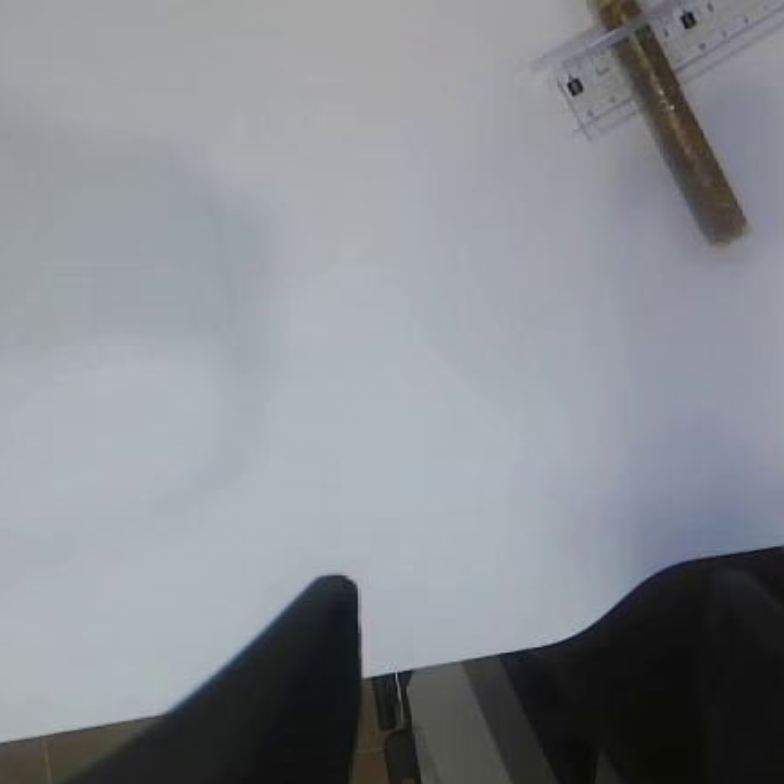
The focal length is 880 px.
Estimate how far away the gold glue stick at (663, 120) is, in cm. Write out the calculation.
Real span ≈ 1.6 cm
Edges: (649, 127), (689, 108)
Span in the image = √((689 - 649)² + (127 - 108)²) = 44 px
Depth = focal length · real span / span in the image = 880 · 1.6 / 44 = 32.0 cm
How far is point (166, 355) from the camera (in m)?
0.314
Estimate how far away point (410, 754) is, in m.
0.942
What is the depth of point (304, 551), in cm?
32.8
